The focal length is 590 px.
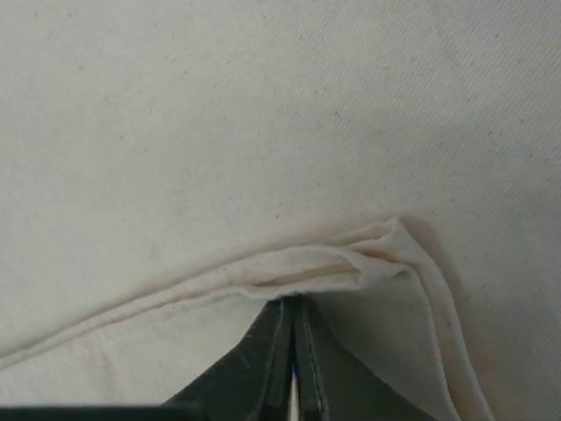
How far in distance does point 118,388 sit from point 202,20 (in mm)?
121

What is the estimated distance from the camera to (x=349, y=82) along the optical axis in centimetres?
12.2

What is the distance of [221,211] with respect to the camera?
0.150 m

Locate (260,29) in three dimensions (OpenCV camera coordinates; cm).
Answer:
(-0.4, -3.9, 12.9)

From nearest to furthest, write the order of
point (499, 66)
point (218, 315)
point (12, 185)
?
point (499, 66) → point (218, 315) → point (12, 185)

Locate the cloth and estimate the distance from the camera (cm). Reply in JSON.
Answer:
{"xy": [257, 66], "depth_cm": 13.2}

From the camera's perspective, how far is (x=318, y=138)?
0.424ft

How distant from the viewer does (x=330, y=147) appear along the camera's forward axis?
12.8 cm

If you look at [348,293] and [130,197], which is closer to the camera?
[348,293]

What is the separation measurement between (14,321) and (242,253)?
0.114 meters

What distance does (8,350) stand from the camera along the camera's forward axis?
0.225m

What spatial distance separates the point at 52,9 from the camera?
15.8 centimetres

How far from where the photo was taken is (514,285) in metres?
0.116

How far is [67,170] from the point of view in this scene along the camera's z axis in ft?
0.573

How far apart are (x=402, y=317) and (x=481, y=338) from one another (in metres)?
0.017

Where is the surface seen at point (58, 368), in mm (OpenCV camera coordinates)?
(-78, 55, 205)

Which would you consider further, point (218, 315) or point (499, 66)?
point (218, 315)
